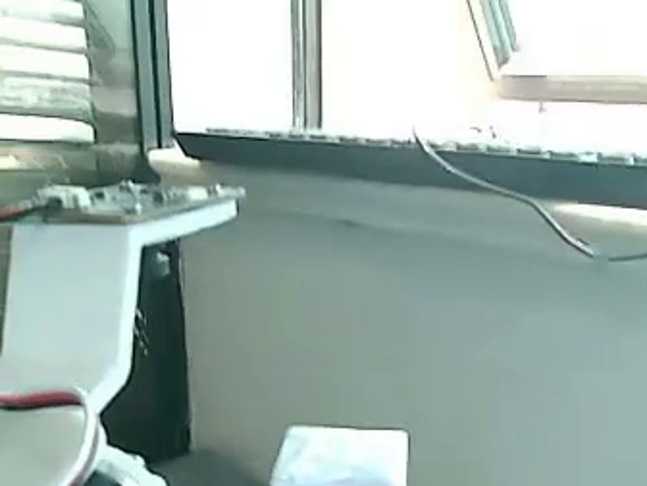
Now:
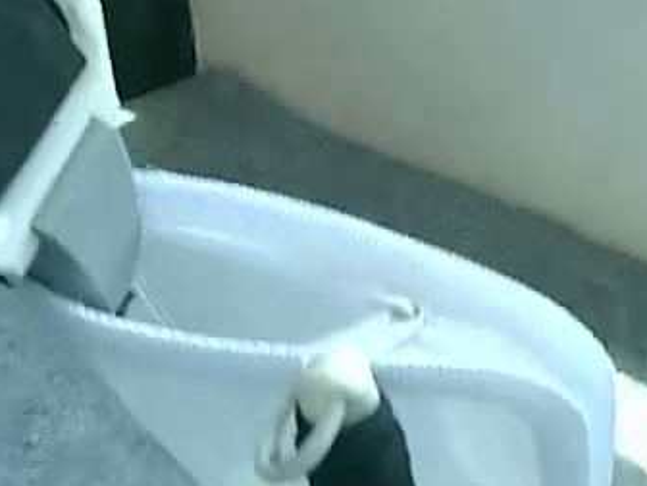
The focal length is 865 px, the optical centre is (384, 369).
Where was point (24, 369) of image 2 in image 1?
out of view
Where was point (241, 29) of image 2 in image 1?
[233, 416]
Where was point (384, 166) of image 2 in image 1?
out of view
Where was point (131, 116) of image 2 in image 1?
out of view
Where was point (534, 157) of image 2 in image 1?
out of view
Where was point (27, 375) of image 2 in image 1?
out of view
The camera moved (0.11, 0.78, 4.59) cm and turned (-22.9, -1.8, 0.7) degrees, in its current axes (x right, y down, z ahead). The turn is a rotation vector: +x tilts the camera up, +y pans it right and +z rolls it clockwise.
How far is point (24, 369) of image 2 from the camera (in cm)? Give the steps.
Match in image 1: out of view, so can't triangulate
Estimated depth ~ 45.0 cm
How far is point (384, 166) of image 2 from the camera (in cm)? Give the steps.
Match in image 1: out of view, so can't triangulate
Estimated depth ~ 62.7 cm
